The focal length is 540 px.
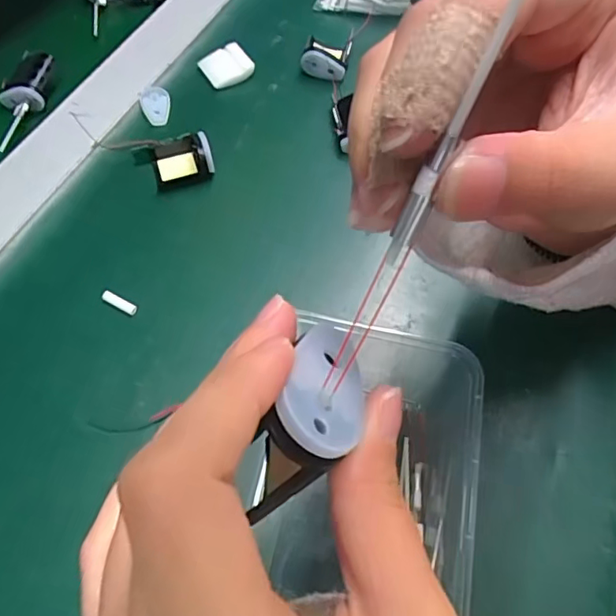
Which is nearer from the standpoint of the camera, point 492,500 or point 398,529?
point 398,529

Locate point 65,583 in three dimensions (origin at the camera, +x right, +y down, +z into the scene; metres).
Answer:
(-0.117, 0.132, 0.278)

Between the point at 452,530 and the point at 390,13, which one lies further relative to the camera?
the point at 390,13

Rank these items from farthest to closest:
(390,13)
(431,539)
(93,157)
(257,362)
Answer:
1. (390,13)
2. (93,157)
3. (431,539)
4. (257,362)

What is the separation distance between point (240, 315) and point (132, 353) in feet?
0.22

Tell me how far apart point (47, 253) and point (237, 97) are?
0.605 ft

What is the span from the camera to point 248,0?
45.4 centimetres

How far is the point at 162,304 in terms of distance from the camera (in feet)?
1.10

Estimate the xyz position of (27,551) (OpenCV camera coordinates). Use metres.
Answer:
(-0.139, 0.119, 0.283)

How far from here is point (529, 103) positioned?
0.436ft

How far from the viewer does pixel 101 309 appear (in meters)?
0.33

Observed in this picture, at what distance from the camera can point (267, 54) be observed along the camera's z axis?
0.44 meters

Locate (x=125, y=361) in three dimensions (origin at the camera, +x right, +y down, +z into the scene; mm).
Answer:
(-106, 30, 319)

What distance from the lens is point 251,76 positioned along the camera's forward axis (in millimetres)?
420

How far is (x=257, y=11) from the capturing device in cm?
44.8

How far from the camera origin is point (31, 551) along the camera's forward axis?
283 millimetres

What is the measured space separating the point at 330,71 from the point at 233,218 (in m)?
0.15

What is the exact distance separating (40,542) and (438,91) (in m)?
0.29

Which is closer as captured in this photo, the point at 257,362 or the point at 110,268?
the point at 257,362

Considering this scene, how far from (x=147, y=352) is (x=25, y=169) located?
16.2 centimetres

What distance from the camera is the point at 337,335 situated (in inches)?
5.37

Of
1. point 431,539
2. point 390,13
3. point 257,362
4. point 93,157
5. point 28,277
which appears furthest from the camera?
point 390,13

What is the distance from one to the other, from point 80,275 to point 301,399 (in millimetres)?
264
